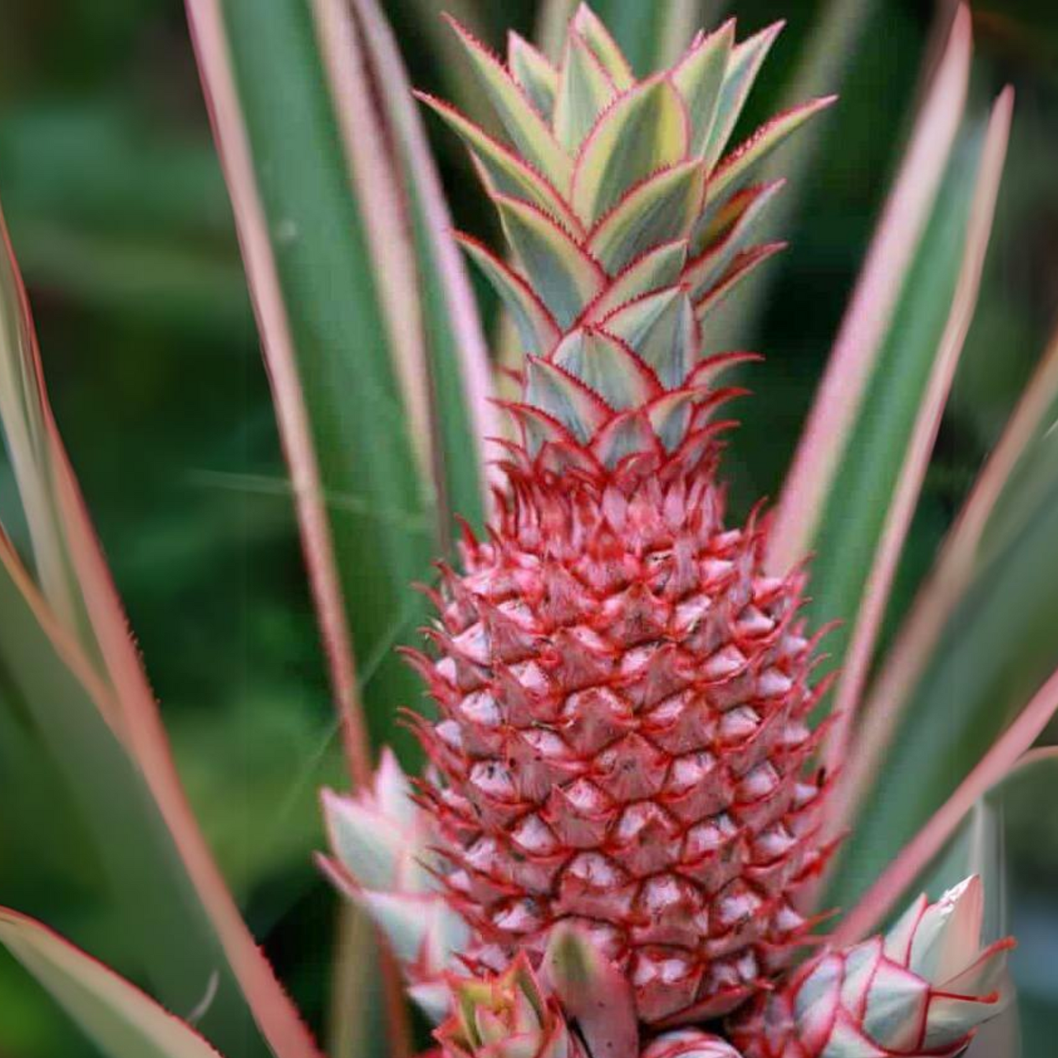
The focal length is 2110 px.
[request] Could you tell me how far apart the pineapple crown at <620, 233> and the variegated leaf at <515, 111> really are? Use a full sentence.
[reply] The pineapple crown at <620, 233> and the variegated leaf at <515, 111> sit about 31 mm from each other.
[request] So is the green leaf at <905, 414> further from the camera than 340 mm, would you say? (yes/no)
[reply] Yes
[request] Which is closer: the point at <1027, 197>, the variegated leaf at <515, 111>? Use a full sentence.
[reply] The point at <1027, 197> and the variegated leaf at <515, 111> differ in depth, and the closer of them is the variegated leaf at <515, 111>.
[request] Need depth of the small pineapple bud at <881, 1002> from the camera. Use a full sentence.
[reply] The depth of the small pineapple bud at <881, 1002> is 417 mm.
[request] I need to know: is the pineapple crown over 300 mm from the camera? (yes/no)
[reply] Yes
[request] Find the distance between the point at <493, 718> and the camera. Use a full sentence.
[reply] The distance from the camera to the point at <493, 718> is 419 mm.
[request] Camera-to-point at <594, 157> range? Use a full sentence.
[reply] The point at <594, 157> sits 403 mm from the camera.
